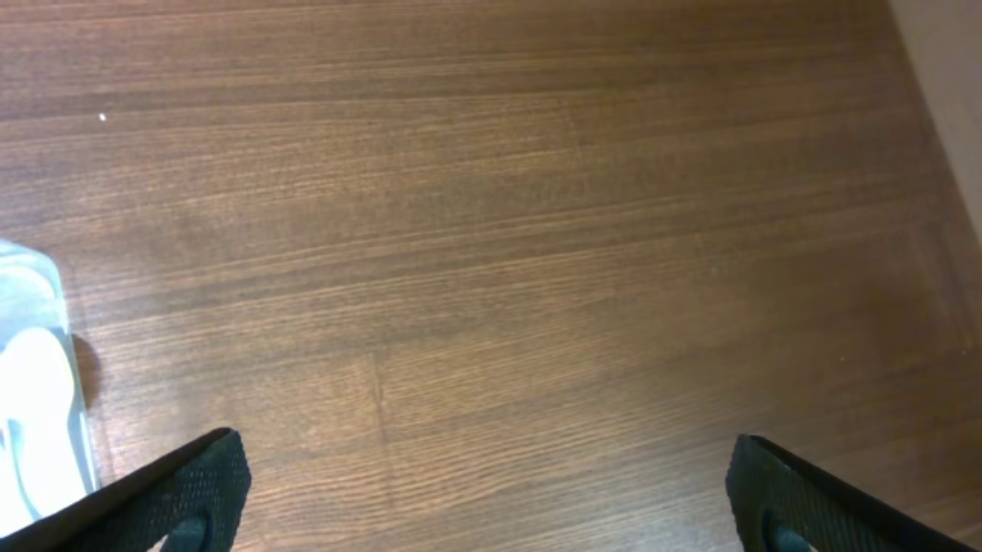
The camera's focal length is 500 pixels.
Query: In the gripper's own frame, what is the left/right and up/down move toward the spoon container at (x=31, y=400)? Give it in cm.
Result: Go 24.6 cm left and 10.1 cm down.
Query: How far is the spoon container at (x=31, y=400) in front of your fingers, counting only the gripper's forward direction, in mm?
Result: 139 mm in the pointing direction.
